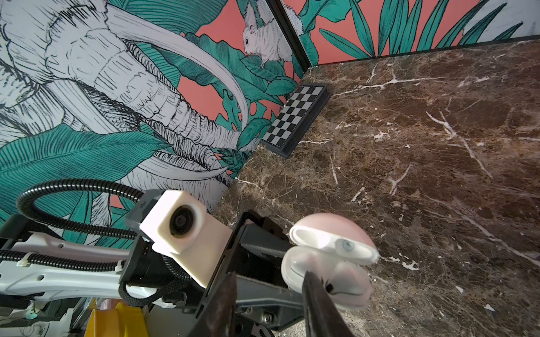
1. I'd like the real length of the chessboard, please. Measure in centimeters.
Roughly 25.2 centimeters at its longest.
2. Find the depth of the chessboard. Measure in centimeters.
Somewhere near 60.6 centimeters.
